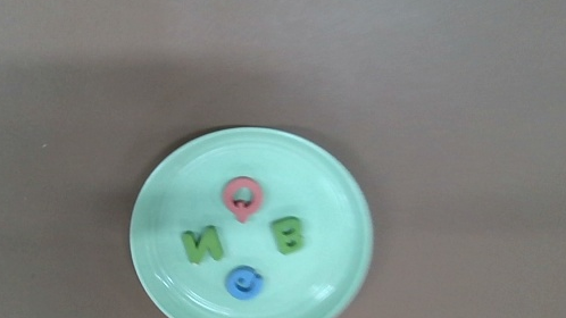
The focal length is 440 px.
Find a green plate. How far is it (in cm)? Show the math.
Position in the image: (261, 281)
Edge pixels: (130, 237), (372, 237)
Size in pixels = 372 - 130 = 242 px
Actual size: about 19.8 cm
Depth = focal length * actual size / size in pixels = 440 * 19.8 / 242 = 36.0 cm
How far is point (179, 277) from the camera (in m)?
0.39
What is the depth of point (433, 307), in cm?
40.7
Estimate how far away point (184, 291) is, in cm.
39.5
